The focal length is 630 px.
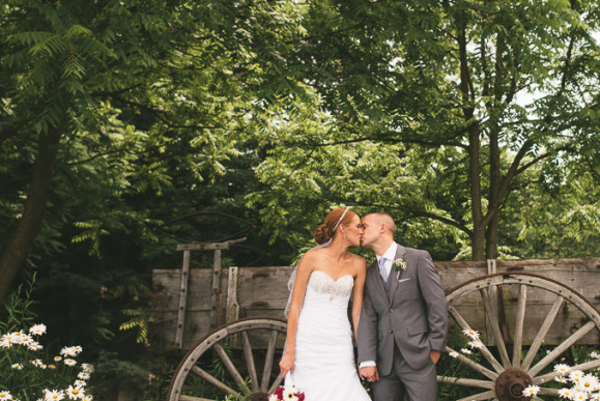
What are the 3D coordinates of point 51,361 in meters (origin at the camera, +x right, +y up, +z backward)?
(-3.07, -1.99, -8.36)

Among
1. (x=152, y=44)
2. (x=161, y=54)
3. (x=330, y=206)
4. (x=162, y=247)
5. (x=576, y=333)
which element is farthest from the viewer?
(x=162, y=247)

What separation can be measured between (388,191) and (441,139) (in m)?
1.20

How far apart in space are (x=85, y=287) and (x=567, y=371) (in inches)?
395

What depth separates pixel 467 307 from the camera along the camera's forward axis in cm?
467

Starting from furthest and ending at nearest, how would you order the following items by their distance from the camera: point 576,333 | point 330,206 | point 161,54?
point 330,206, point 161,54, point 576,333

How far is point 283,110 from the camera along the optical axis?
7964 millimetres

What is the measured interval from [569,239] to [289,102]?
20.7 meters

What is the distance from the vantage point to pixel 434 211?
772 cm

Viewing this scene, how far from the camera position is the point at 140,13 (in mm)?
4389

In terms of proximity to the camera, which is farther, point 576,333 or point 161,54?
point 161,54

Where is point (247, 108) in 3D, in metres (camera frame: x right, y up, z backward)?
(-0.66, 1.18, -8.09)

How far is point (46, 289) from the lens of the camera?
1247 centimetres

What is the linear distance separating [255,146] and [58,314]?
574 cm

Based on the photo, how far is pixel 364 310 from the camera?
4407 millimetres

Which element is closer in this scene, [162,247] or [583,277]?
[583,277]

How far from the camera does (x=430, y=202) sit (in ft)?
26.3

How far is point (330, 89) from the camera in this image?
5.55 metres

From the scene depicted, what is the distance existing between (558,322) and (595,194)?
153 inches

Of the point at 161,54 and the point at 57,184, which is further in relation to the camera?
the point at 57,184

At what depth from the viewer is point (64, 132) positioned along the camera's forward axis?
6.32m

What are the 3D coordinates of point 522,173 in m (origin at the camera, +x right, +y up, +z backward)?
(2.95, 0.35, -8.05)

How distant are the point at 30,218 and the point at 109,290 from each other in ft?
20.3
